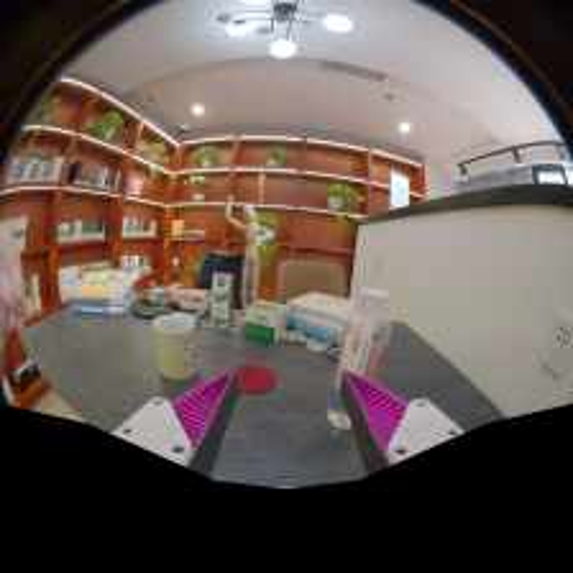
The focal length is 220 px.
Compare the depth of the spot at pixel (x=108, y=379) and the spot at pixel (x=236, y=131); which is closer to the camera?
the spot at pixel (x=108, y=379)
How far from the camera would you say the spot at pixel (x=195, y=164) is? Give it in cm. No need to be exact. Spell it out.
two hundred thirty-four centimetres
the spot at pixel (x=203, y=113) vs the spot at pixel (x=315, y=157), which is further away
the spot at pixel (x=315, y=157)
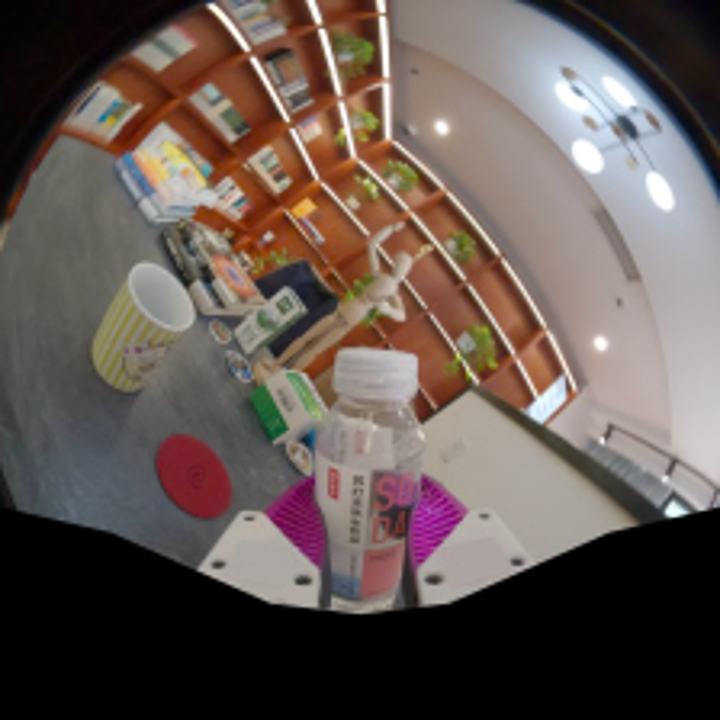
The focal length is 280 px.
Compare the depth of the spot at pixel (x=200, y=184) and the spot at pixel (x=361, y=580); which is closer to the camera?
the spot at pixel (x=361, y=580)
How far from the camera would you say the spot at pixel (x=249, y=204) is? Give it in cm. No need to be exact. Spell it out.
two hundred ten centimetres
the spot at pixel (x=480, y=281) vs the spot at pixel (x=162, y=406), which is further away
the spot at pixel (x=480, y=281)
